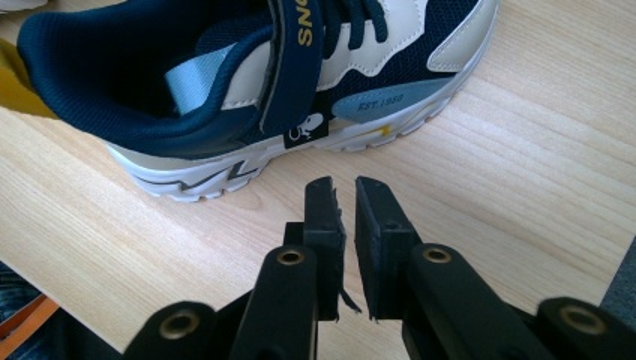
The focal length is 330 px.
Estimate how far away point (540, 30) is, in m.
0.191
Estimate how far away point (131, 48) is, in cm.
13.5
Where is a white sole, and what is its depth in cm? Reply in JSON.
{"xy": [188, 180], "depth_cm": 17.4}
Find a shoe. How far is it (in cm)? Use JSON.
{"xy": [213, 86], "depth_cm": 11.4}
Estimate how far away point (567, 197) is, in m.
0.177
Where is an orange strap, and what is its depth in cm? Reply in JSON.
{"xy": [20, 326], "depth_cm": 20.0}
